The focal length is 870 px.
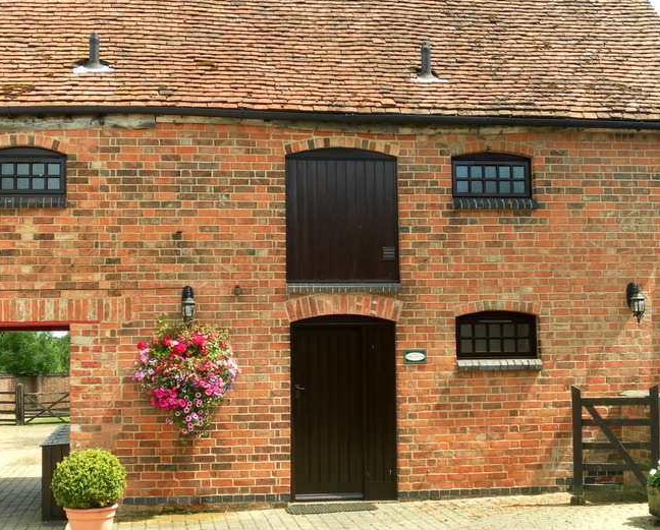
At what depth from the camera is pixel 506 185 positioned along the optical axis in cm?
1175

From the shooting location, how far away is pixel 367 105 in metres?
11.3

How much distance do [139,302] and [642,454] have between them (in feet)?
21.7

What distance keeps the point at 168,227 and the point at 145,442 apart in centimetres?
269

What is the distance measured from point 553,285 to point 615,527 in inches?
135

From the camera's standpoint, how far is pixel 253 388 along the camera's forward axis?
10867 mm

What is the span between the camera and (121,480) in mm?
9231

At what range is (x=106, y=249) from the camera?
35.6 ft

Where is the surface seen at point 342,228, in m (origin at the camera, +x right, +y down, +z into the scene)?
(0.17, -0.48, 11.33)

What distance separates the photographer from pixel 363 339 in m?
11.3

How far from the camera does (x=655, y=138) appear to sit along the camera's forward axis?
11929 mm

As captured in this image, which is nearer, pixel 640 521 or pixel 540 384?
pixel 640 521

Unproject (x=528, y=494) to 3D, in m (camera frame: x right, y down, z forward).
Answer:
(2.57, 2.99, 11.22)

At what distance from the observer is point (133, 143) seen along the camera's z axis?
1101cm

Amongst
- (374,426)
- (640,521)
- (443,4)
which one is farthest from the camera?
(443,4)

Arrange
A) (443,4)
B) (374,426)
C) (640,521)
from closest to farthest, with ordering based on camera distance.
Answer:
1. (640,521)
2. (374,426)
3. (443,4)

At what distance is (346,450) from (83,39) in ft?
22.2

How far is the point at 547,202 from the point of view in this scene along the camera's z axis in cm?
1164

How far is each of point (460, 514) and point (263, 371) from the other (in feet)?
9.69

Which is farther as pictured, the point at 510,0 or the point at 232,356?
the point at 510,0

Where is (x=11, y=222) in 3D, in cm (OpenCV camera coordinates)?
(-396, -53, 1076)

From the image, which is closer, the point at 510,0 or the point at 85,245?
the point at 85,245

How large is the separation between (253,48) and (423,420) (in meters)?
5.73
